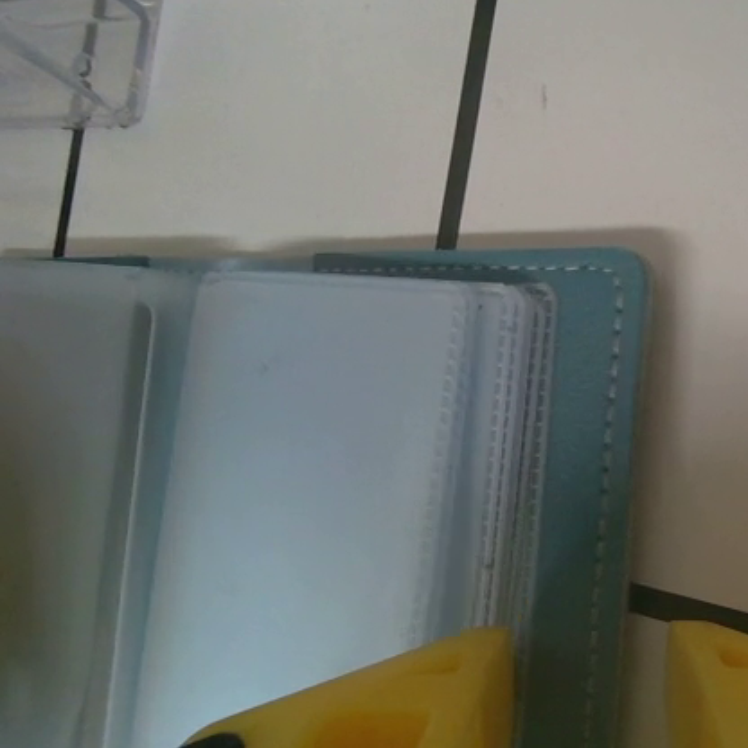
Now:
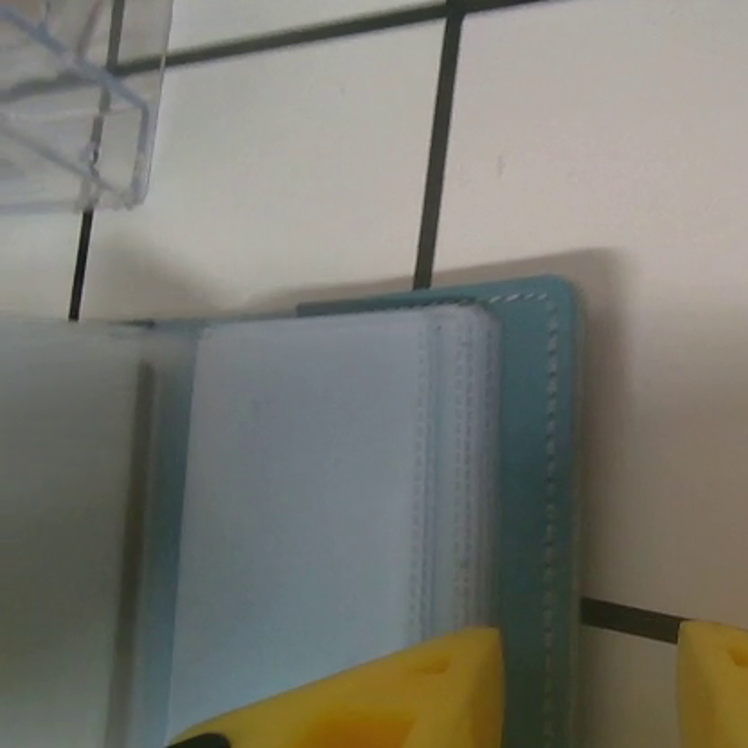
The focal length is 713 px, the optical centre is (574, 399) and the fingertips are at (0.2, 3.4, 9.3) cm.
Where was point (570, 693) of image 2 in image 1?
[616, 689]
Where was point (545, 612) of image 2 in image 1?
[593, 608]
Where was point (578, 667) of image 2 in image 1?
[622, 667]
